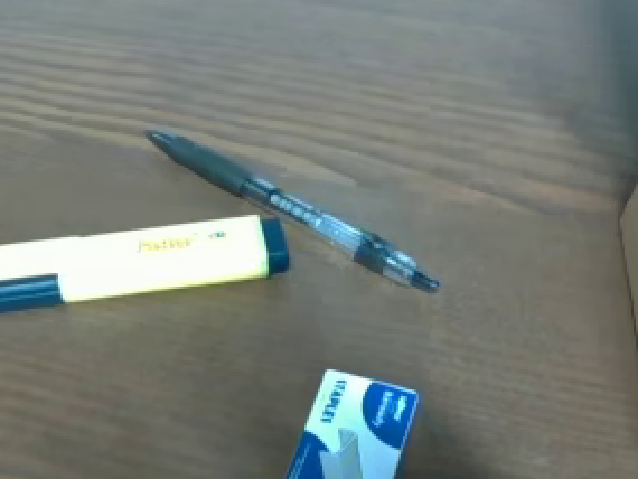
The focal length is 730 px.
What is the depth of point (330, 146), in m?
0.326
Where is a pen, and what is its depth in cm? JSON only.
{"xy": [372, 251], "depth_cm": 27.9}
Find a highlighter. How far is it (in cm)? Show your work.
Location: (70, 269)
Opposite edges: (120, 234), (127, 294)
Span in pixels = sqrt((127 - 120)^2 + (294 - 234)^2) = 60 px
Actual span: about 2.2 cm
Depth = focal length * actual span / span in pixels = 730 * 2.2 / 60 = 26.8 cm
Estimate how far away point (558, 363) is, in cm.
25.6
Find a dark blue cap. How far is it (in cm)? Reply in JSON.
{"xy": [21, 294], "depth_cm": 25.6}
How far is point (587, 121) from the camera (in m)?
0.342
